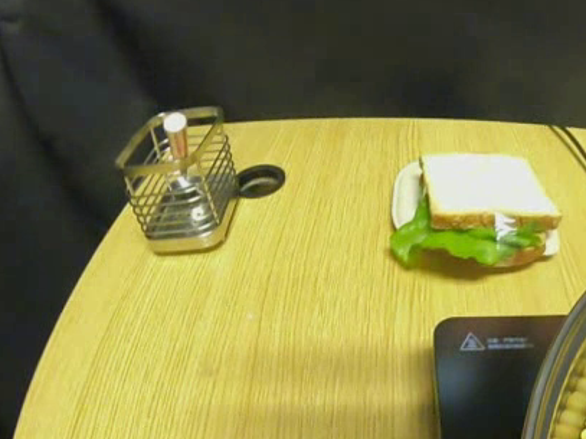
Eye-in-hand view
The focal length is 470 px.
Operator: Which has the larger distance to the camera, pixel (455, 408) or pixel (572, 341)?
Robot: pixel (455, 408)
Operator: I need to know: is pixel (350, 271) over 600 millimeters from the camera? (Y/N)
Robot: N
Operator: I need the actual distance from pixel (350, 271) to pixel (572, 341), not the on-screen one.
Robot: 237 millimeters
